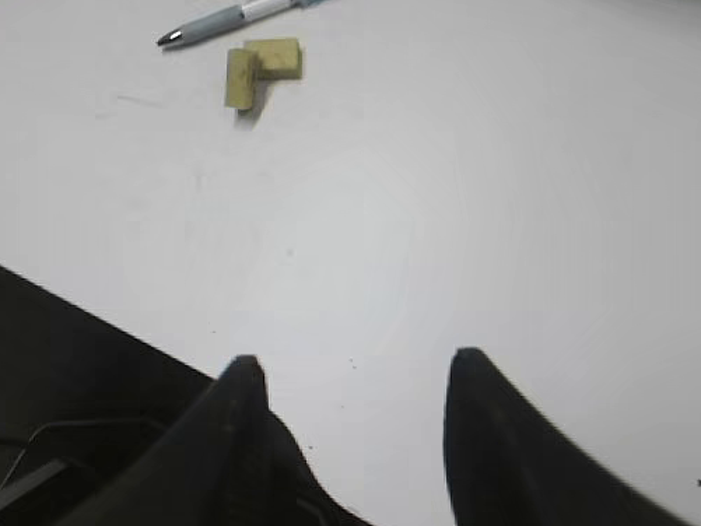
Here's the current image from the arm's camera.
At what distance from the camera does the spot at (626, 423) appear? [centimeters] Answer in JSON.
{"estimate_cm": 33.0}

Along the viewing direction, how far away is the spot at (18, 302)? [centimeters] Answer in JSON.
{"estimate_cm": 116.1}

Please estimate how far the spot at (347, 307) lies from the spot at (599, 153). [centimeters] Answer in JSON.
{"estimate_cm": 16.0}

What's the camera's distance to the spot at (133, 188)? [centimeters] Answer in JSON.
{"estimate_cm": 39.3}

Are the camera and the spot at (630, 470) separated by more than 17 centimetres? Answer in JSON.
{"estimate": true}

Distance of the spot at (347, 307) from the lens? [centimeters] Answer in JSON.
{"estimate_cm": 36.1}

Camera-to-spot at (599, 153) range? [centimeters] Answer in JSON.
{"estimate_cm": 37.0}

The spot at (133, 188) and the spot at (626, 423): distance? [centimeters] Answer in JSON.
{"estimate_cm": 28.9}

